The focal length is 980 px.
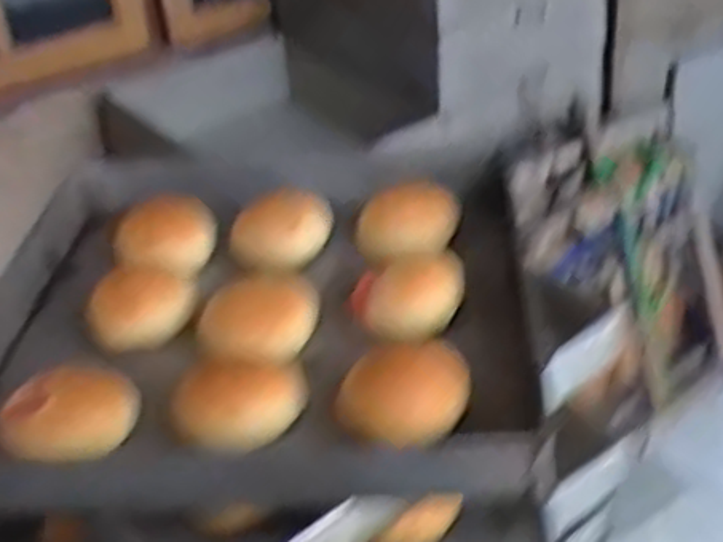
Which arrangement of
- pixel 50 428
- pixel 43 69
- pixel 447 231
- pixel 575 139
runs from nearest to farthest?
1. pixel 50 428
2. pixel 447 231
3. pixel 575 139
4. pixel 43 69

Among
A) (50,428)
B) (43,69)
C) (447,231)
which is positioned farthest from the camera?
(43,69)

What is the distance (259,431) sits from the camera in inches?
28.82

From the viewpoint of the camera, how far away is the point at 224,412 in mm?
723

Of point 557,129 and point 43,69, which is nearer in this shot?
point 557,129

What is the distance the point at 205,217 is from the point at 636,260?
1.54 metres

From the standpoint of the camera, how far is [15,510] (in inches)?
28.95

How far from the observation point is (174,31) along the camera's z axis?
2790mm

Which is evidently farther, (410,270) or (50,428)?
(410,270)

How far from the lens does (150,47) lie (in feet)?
8.89

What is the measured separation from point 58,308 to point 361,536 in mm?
410

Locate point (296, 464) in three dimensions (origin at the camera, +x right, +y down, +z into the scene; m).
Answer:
(-0.049, 0.144, 0.735)

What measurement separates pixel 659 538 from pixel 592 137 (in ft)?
2.98

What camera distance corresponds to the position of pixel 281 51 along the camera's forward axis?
282.6 cm

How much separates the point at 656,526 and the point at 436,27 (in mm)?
1205

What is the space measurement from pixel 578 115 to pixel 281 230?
1379 millimetres

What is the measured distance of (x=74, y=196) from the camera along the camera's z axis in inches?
40.34

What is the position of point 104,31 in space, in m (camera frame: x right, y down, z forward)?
(-0.696, -0.651, 2.688)

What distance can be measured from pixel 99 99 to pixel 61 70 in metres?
0.13

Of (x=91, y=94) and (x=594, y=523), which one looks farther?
(x=91, y=94)

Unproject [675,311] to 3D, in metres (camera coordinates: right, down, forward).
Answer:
(0.850, 0.110, 2.636)

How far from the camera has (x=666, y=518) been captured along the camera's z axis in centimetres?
218.6

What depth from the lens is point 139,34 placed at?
108.17 inches
